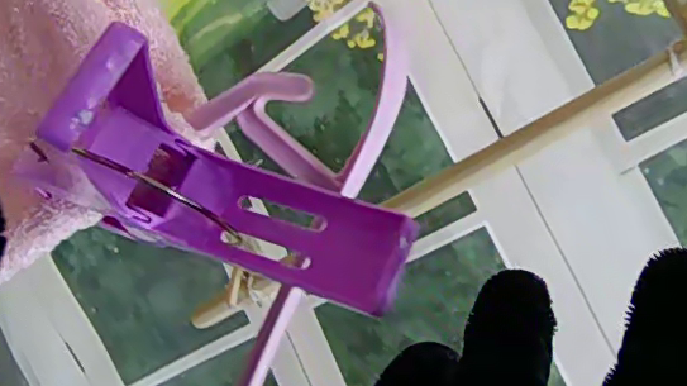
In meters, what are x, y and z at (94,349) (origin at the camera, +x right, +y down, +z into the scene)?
(-0.290, 0.182, 0.845)

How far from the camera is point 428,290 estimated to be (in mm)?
621

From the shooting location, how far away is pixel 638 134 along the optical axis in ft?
1.71

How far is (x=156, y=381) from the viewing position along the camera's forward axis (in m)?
0.82

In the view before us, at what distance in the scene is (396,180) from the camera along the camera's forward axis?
619mm

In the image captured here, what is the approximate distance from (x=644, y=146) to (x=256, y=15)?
36.2 centimetres

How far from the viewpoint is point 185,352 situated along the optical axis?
2.589ft

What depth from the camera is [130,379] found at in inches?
32.69

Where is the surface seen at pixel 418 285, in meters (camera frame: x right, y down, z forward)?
(0.069, 0.082, 0.629)

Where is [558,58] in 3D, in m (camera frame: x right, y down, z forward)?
(0.172, -0.107, 0.534)

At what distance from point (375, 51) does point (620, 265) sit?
271mm

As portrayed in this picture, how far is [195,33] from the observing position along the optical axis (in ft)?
2.23

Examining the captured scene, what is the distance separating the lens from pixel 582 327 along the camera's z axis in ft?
1.82

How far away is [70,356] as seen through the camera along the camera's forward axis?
0.86 meters
